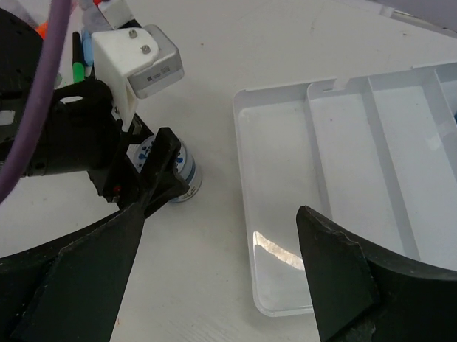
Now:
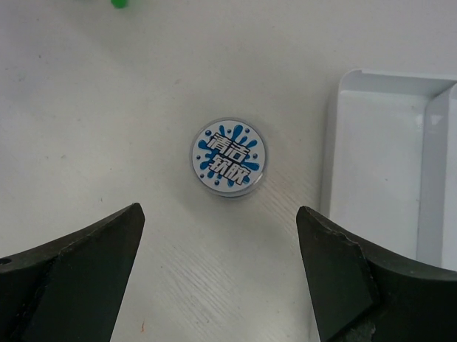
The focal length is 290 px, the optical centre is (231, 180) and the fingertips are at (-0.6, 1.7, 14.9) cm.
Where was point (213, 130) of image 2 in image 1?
[147, 145]
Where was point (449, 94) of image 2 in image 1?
[307, 96]
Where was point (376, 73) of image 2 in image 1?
[255, 89]
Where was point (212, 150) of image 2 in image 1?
[149, 160]
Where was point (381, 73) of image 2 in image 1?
[258, 89]
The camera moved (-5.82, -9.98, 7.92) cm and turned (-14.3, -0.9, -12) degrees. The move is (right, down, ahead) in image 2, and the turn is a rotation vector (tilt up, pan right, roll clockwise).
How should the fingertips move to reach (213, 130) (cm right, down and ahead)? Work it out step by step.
Match in image 1: (147, 145)
Lens distortion: small
Corrected for the turn = (147, 145) rotated by (14.3, 0.9, 12) degrees = (164, 51)
Parallax in y = 51 - 130 = -79 px
Pixels from centre = 51 - 180 = -129 px
Depth = (focal length * move down - pixels from centre * move ahead) / parallax = (290 * (-9.98) - (-129) * 7.92) / (-79) = (-2894.2 - (-1021.68)) / (-79) = -1872.52 / (-79) = 23.7 cm
Right of the camera = (x - centre x) * depth / focal length = (213 - 231) * 23.7 / 290 = -1.5 cm
Down from the camera = (y - centre y) * depth / focal length = (130 - 180) * 23.7 / 290 = -4.1 cm
Offset = (right, down, depth) - fingertips = (-1.5, -4.1, 23.7) - (-0.6, 1.7, 14.9) = (-0.9, -5.8, 8.8) cm
If I closed now, would that point be between the fingertips? no
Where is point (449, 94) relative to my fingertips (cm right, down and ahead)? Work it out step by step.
Match in image 1: (307, 96)
Lens distortion: small
Corrected for the turn = (307, 96) rotated by (14.3, 0.9, 12) degrees = (346, 31)
Parallax in x = 346 - 449 = -103 px
Pixels from centre = 346 - 231 = 115 px
Depth = (focal length * move right - pixels from centre * move ahead) / parallax = (290 * (-5.82) - 115 * 7.92) / (-103) = (-1687.8 - 910.8) / (-103) = -2598.6 / (-103) = 25.2 cm
Right of the camera: about 19.2 cm
Down from the camera: about -7.6 cm
Offset = (right, down, depth) - fingertips = (19.2, -7.6, 25.2) - (-0.6, 1.7, 14.9) = (19.8, -9.3, 10.3) cm
If I closed now, would that point be between the fingertips? no
